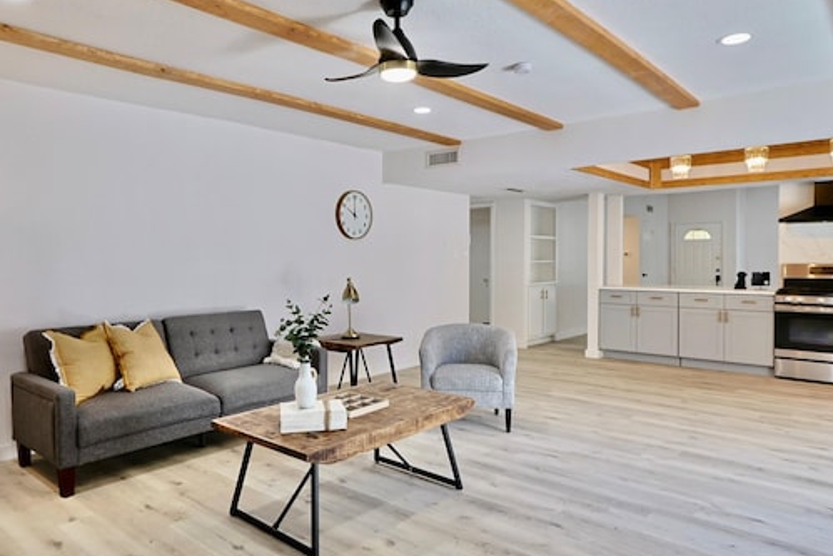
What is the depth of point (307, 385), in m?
2.955
